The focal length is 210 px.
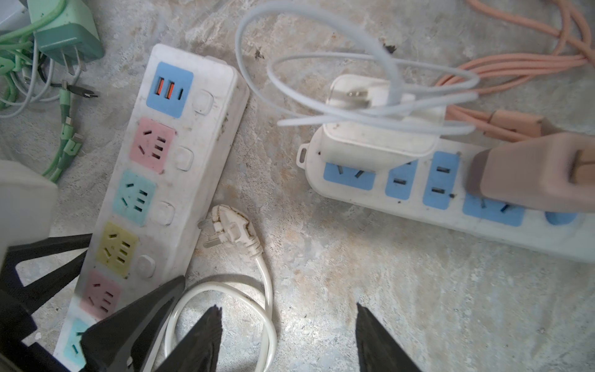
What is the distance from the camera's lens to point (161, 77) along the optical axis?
16.5cm

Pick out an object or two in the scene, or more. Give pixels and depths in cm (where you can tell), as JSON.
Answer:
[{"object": "thick white cord", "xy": [266, 273]}, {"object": "white three-pin plug", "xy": [233, 227], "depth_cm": 17.6}, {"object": "white square charger", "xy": [370, 144], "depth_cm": 8.7}, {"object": "dusty-pink charger block", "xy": [531, 173], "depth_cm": 9.4}]

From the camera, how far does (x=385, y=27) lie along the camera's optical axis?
168 mm

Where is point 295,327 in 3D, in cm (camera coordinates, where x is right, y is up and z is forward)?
(0.8, -10.2, 17.9)

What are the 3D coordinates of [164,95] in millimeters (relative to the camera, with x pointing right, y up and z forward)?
(-97, 78, 165)

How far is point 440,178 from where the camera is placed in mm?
136

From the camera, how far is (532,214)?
12.8cm

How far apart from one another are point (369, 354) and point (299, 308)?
4.38 inches

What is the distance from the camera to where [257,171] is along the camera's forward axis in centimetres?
18.4

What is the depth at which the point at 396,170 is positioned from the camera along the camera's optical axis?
14.0 cm

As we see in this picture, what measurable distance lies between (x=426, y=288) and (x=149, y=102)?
25.9 cm

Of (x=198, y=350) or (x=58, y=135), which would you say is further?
(x=58, y=135)

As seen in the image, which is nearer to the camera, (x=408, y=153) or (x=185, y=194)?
(x=408, y=153)

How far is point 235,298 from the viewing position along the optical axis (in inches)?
7.18

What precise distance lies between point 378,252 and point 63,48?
325 millimetres

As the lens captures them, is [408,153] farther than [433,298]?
No

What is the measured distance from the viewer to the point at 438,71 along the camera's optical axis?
162 millimetres

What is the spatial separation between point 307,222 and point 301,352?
103mm
